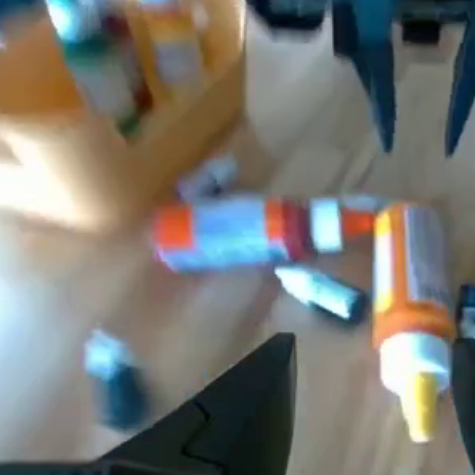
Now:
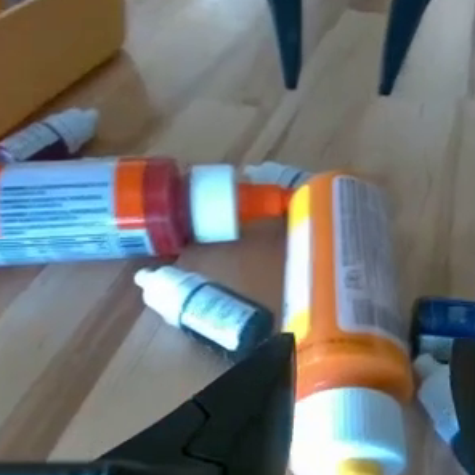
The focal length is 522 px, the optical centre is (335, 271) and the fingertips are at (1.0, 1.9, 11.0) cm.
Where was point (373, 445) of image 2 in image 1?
[432, 364]
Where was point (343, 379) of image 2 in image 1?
[413, 328]
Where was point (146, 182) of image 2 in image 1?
[284, 215]
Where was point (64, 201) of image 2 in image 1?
[236, 228]
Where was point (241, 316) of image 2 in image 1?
[346, 295]
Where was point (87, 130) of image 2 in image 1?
[231, 175]
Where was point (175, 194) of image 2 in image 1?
[302, 221]
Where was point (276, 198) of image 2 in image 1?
[366, 220]
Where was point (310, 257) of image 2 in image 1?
[390, 259]
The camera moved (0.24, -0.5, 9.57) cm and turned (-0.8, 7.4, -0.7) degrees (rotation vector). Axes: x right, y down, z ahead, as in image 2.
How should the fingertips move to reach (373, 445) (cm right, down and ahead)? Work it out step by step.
Match in image 1: (432, 364)
Lens distortion: small
Without the rotation = (432, 364) rotated by (0.8, -7.4, 0.7) degrees = (362, 356)
Parallax in y = 356 - 445 = -89 px
Pixels from centre = 356 - 271 = 85 px
Depth = (focal length * move down - pixels from centre * move ahead) / parallax = (522 * (-0.5) - 85 * 9.57) / (-89) = (-261 - 813.45) / (-89) = -1074.45 / (-89) = 12.1 cm
Right of the camera = (x - centre x) * depth / focal length = (373 - 335) * 12.1 / 522 = 0.9 cm
Down from the camera = (y - centre y) * depth / focal length = (445 - 271) * 12.1 / 522 = 4.0 cm
From the fingertips = (right, down, depth) - fingertips = (0.9, 4.0, 12.1) - (1.0, 1.9, 11.0) = (-0.1, 2.1, 1.1) cm
Would the fingertips close on that exact spot? no
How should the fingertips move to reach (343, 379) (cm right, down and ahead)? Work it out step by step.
Match in image 1: (413, 328)
Lens distortion: small
Without the rotation = (413, 328) rotated by (0.8, -7.4, 0.7) degrees = (344, 321)
Parallax in y = 321 - 379 = -58 px
Pixels from centre = 321 - 271 = 50 px
Depth = (focal length * move down - pixels from centre * move ahead) / parallax = (522 * (-0.5) - 50 * 9.57) / (-58) = (-261 - 478.5) / (-58) = -739.5 / (-58) = 12.8 cm
Right of the camera = (x - centre x) * depth / focal length = (343 - 335) * 12.8 / 522 = 0.2 cm
Down from the camera = (y - centre y) * depth / focal length = (379 - 271) * 12.8 / 522 = 2.6 cm
From the fingertips = (right, down, depth) - fingertips = (0.2, 2.6, 12.8) - (1.0, 1.9, 11.0) = (-0.8, 0.7, 1.8) cm
Would the fingertips close on that exact spot? maybe
